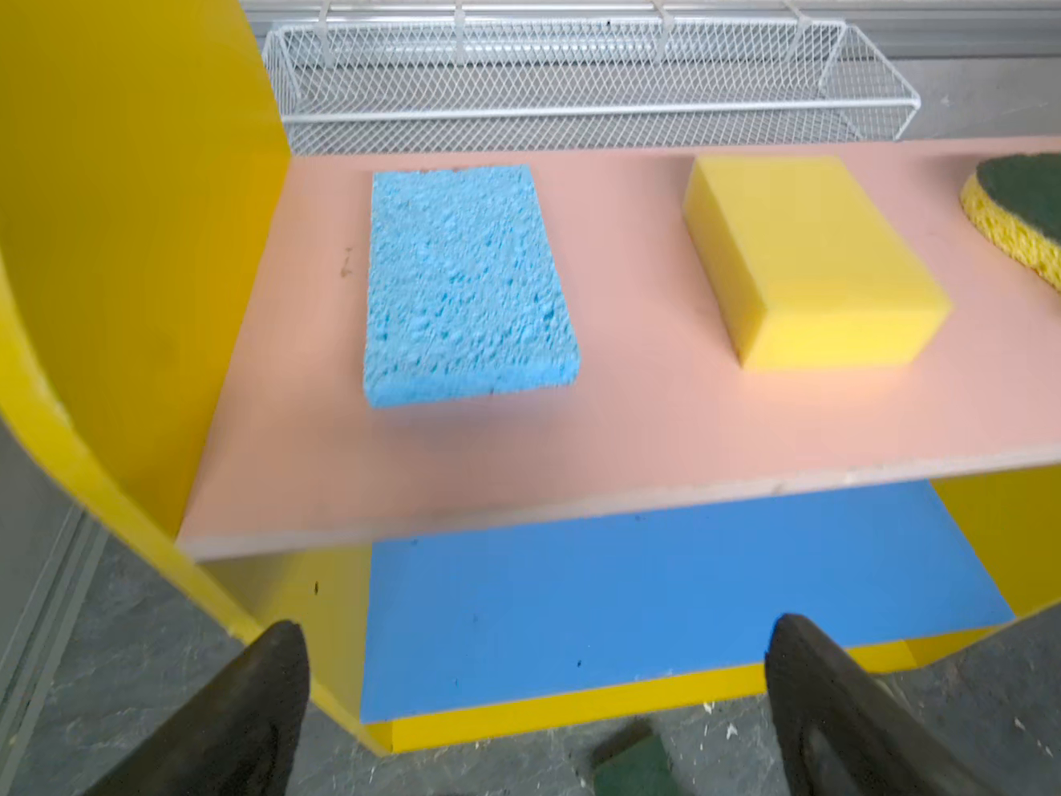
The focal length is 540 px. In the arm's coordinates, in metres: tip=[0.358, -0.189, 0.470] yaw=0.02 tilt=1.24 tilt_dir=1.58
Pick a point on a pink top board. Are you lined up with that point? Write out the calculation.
Pink top board: pixel (670, 427)
Going straight down, the gripper lands at: (528, 723)
Offset right in the picture ≈ 0.048 m
Offset up in the picture ≈ 0.083 m
Picture right, in the arm's axes = (cos(yaw), sin(yaw)) = (cos(0.02), sin(0.02)) = (1.000, 0.020)
Picture up, in the arm's axes = (-sin(yaw), cos(yaw)) = (-0.020, 1.000)
Move = offset right · picture right + offset up · picture up = 0.048 · (1.000, 0.020) + 0.083 · (-0.020, 1.000) = (0.046, 0.084) m
Target = tip + move = (0.358, -0.189) + (0.046, 0.084) = (0.404, -0.105) m
Distance to move = √(0.046² + 0.084²) = 0.096 m
Lined up (within 0.02 m)? 0.096 ≥ 0.02, so no
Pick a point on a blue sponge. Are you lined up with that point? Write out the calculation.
Blue sponge: pixel (467, 303)
Going straight down, the gripper lands at: (528, 723)
Offset right in the picture ≈ -0.026 m
Offset up in the picture ≈ 0.124 m
Picture right, in the arm's axes = (cos(yaw), sin(yaw)) = (cos(0.02), sin(0.02)) = (1.000, 0.020)
Picture up, in the arm's axes = (-sin(yaw), cos(yaw)) = (-0.020, 1.000)
Move = offset right · picture right + offset up · picture up = -0.026 · (1.000, 0.020) + 0.124 · (-0.020, 1.000) = (-0.028, 0.123) m
Target = tip + move = (0.358, -0.189) + (-0.028, 0.123) = (0.330, -0.066) m
Distance to move = √((-0.028)² + 0.123²) = 0.126 m
Lined up (within 0.02 m)? 0.126 ≥ 0.02, so no
